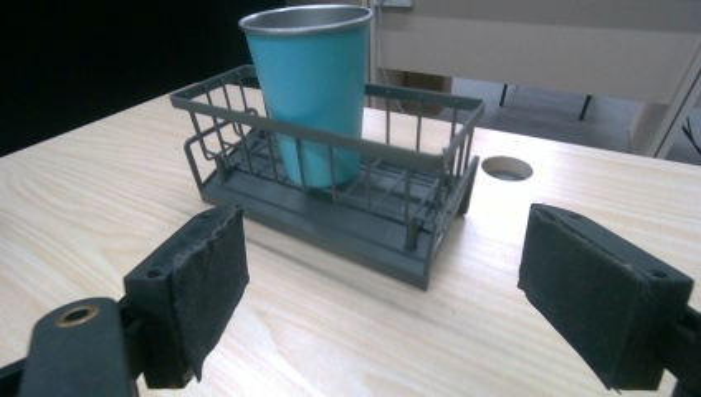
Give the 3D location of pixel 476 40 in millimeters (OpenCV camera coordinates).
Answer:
(511, -636, 1427)

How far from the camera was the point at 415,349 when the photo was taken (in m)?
0.214

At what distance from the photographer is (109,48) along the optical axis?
1.036 meters

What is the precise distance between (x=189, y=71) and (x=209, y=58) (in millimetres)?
94

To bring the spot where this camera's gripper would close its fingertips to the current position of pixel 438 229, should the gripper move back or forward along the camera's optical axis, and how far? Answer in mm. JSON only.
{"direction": "forward", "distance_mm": 125}

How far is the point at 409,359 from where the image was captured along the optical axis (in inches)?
8.23

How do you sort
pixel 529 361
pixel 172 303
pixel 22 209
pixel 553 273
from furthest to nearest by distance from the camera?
pixel 22 209 → pixel 529 361 → pixel 553 273 → pixel 172 303

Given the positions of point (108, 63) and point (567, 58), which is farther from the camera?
point (567, 58)

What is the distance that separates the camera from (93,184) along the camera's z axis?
1.258 feet

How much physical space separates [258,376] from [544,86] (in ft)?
5.090

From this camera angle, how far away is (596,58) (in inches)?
49.86

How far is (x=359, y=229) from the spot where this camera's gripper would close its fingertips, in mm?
155

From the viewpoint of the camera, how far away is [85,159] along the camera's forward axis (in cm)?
43.0

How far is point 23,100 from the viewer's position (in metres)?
0.908

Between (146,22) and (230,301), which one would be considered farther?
(146,22)

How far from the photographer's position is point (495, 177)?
0.368 meters

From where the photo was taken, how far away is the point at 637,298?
0.063m

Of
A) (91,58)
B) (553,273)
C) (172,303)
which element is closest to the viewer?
(172,303)

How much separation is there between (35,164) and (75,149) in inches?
1.70

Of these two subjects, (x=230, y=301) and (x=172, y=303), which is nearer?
(x=172, y=303)

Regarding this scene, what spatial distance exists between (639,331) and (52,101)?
4.148 ft

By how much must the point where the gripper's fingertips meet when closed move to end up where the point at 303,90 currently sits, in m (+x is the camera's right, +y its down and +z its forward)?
(-0.037, -0.076, 0.109)

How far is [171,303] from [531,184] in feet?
1.163

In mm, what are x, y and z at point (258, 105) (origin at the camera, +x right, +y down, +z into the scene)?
(-136, -143, 541)

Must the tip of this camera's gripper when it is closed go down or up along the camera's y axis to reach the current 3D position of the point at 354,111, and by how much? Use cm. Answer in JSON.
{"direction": "up", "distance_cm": 6.8}

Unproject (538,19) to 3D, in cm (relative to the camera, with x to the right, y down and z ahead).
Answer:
(68.3, -65.3, 128.6)

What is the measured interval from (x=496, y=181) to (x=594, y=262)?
29.8 cm
